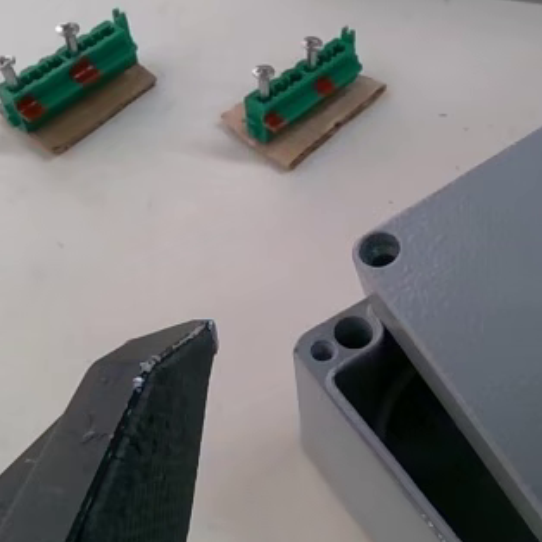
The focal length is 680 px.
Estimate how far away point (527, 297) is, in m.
0.12
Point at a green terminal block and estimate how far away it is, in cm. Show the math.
Position in the image: (301, 90)
Opposite edges: (292, 69), (317, 104)
Size in the image = √((317 − 292)² + (104 − 69)²) = 43 px
Real size ≈ 1.3 cm
Depth = focal length × real size / size in the image = 680 × 1.3 / 43 = 20.6 cm
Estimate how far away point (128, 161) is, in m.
0.21
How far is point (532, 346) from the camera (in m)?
0.11
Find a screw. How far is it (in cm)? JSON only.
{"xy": [66, 30], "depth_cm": 20.0}
